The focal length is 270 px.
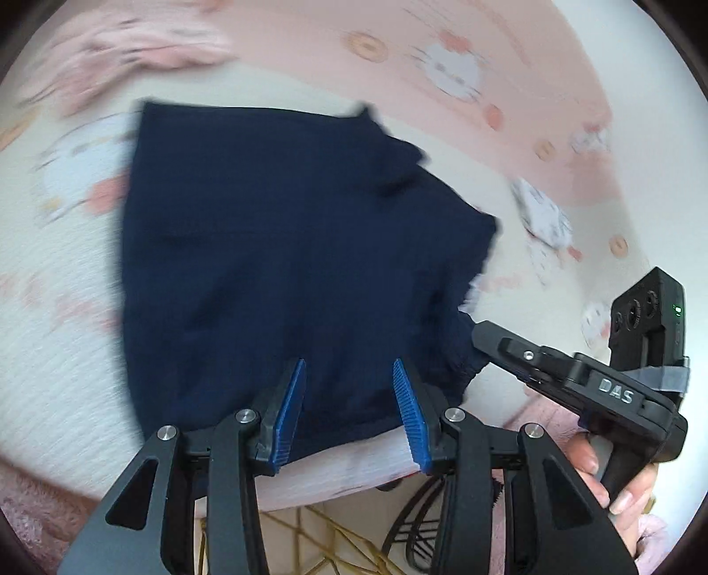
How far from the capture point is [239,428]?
0.066m

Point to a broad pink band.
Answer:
[509,53]

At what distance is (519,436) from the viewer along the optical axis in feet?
0.200

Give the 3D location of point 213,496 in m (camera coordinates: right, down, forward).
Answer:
(-0.030, 0.045, 0.042)

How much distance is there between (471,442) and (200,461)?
0.075 metres

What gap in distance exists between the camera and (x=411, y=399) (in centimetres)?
8.5

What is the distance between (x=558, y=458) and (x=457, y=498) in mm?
35

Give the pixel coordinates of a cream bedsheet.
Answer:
(79,336)

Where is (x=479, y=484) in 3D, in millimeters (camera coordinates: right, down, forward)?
(29, 43, 45)

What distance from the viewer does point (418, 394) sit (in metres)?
0.086

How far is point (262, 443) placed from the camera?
6.5cm

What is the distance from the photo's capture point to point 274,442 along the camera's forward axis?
2.61 inches

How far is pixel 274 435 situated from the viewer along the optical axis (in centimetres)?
6.8

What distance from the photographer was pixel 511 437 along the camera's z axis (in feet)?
0.207

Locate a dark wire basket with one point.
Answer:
(416, 530)

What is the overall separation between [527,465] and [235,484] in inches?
2.85
